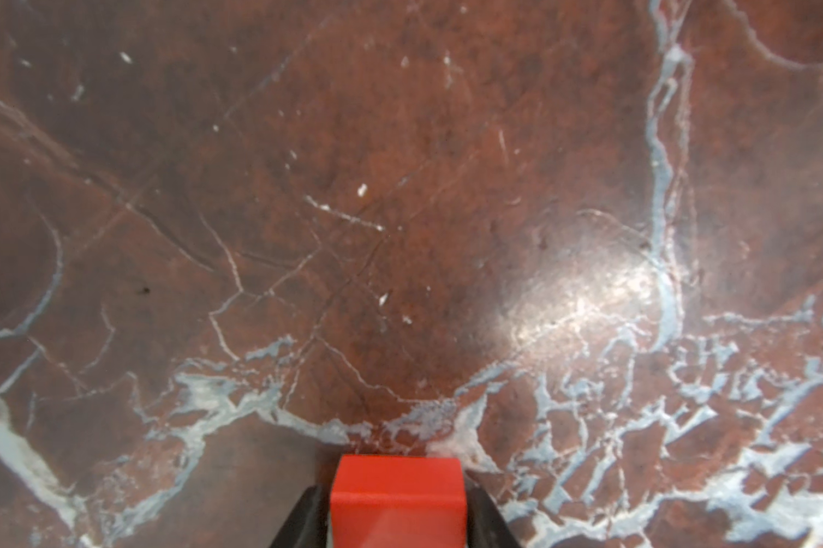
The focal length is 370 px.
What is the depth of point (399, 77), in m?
0.076
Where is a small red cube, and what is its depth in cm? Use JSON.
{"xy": [397, 498], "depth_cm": 8.3}
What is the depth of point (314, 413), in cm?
9.4
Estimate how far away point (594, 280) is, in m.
0.083
